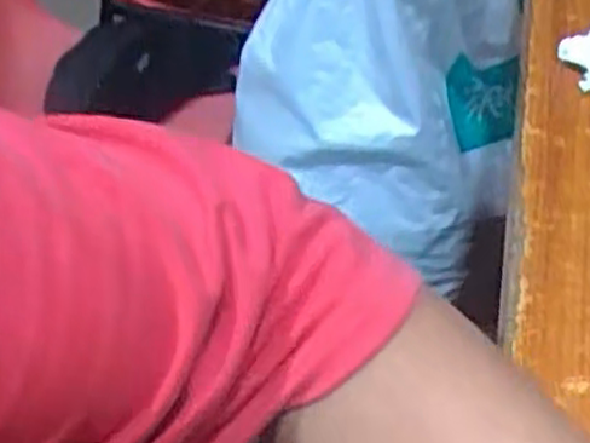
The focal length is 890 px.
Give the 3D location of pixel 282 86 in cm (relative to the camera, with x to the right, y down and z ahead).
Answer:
(-1.2, -12.7, 84.6)

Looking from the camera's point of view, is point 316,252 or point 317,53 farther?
point 317,53

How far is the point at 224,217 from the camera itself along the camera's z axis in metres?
0.26

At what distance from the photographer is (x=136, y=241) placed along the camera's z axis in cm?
24.6

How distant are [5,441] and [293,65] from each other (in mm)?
645

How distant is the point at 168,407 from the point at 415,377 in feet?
0.24

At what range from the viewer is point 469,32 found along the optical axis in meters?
0.80

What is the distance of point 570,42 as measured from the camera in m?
0.57

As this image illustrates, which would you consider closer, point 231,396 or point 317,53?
point 231,396

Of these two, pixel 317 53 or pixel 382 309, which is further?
pixel 317 53

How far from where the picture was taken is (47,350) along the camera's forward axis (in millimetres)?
234

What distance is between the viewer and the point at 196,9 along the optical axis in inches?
54.55

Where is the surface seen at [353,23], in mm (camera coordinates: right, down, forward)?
(51, -173, 789)

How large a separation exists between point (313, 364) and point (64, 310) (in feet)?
0.26

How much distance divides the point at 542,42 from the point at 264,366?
0.39m

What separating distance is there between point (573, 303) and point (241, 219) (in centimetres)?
20.8

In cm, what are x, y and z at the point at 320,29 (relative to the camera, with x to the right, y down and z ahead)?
(2.4, -17.8, 83.7)

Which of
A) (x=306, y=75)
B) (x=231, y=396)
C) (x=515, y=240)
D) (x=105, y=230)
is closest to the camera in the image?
(x=105, y=230)

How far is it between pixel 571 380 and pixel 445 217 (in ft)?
1.59

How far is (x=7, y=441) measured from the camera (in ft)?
0.74

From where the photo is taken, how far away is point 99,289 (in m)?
0.24

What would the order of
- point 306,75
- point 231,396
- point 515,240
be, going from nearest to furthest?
1. point 231,396
2. point 515,240
3. point 306,75

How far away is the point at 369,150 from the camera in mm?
824
